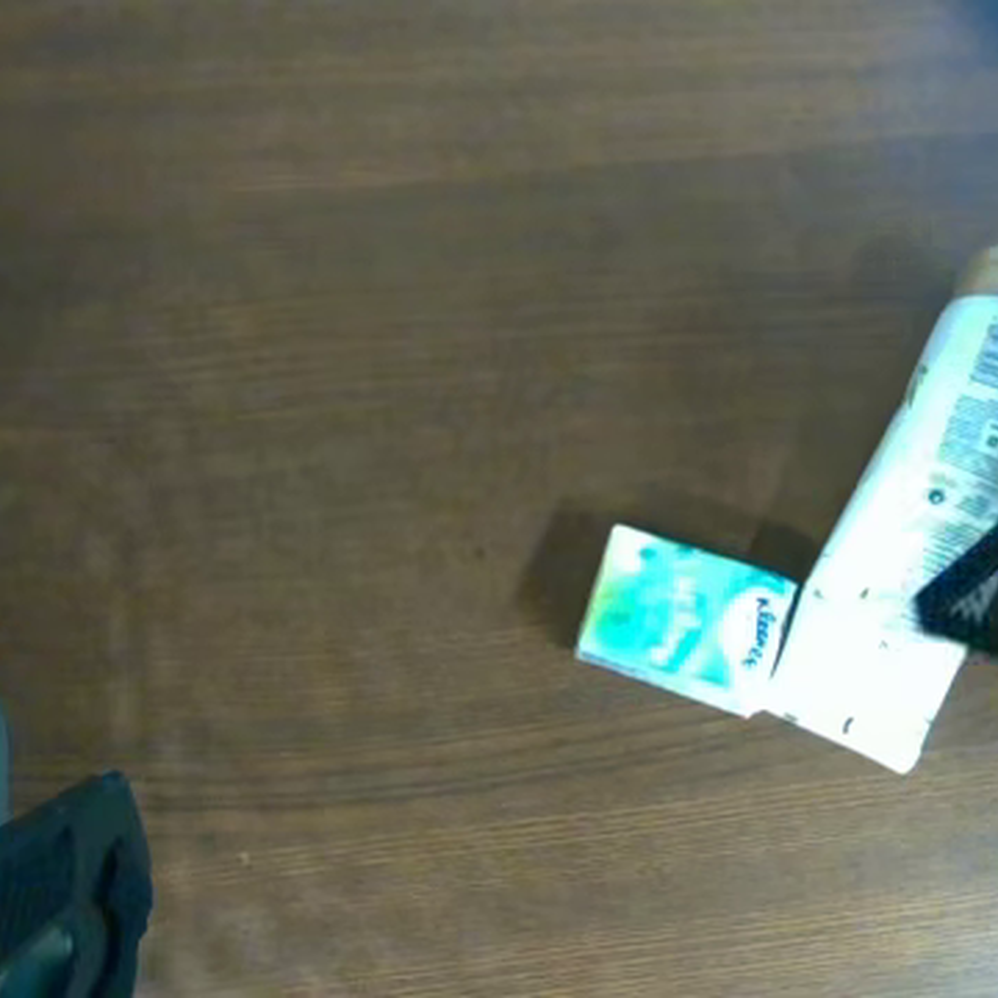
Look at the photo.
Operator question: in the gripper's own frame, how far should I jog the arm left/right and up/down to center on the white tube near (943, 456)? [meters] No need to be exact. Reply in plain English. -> To line the gripper up with the white tube near (943, 456) in its own frame, it should move 0.14 meters right and 0.07 meters down.
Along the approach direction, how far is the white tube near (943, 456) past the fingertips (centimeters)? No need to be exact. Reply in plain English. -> In the gripper's forward direction, the gap from the tips to the white tube near (943, 456) measures 25 centimeters.
